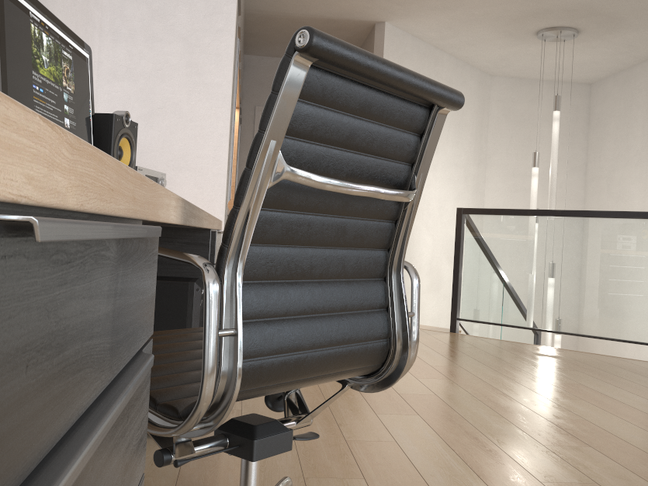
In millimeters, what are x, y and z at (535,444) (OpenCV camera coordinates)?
(761, 726, 2503)

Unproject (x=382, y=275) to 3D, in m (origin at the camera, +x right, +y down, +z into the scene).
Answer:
(0.12, 0.06, 1.36)

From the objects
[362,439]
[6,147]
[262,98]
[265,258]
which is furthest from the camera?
[262,98]

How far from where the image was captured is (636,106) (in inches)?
283

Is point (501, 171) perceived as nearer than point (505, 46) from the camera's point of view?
No

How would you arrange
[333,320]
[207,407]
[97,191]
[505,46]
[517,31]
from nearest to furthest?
[97,191] → [207,407] → [333,320] → [517,31] → [505,46]

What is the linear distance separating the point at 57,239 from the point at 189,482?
1.77m

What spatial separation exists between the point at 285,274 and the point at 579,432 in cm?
203

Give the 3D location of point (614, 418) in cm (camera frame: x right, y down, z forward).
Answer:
(124, 75, 298)

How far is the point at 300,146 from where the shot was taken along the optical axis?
1062 millimetres

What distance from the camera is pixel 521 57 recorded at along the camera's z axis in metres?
7.20

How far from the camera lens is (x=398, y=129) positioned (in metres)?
1.24

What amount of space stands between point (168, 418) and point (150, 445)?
4.21 ft

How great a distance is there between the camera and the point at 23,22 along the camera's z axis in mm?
1701

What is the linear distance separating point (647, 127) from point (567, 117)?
127cm

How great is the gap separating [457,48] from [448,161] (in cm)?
116

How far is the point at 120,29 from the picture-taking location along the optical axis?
308cm

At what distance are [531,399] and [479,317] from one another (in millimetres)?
2188

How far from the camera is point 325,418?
2.68m

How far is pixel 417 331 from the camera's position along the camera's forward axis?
55.0 inches

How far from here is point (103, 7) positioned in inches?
121

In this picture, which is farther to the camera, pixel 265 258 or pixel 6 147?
pixel 265 258

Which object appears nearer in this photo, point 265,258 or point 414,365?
point 265,258
